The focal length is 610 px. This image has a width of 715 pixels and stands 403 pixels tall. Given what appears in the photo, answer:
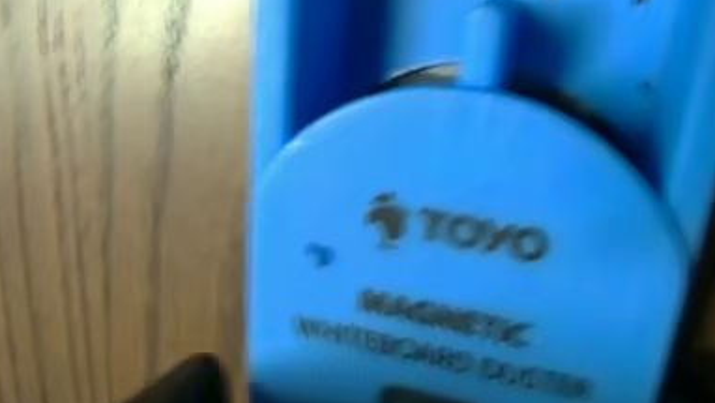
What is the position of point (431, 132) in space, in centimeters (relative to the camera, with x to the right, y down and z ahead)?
(0.8, -0.7, 6.1)

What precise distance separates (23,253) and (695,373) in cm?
12.3

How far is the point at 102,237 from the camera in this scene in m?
0.117

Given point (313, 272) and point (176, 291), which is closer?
point (313, 272)

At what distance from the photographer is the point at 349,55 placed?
2.86 inches

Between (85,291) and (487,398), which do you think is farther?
(85,291)

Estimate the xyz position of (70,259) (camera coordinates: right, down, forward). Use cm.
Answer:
(-5.4, 1.1, 12.1)

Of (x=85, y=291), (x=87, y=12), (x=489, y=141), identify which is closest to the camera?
(x=489, y=141)

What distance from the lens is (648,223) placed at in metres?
0.057

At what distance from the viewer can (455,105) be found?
0.059 meters

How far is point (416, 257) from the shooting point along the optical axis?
6.5 cm

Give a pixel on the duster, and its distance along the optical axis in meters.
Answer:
[466, 220], 0.062 meters

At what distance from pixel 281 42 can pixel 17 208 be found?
0.267 feet

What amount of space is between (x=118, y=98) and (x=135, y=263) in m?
0.031

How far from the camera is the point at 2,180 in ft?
0.393

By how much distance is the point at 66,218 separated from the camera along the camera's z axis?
0.118 metres

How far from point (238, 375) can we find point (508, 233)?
2.94 inches

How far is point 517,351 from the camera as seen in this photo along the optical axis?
0.214 ft
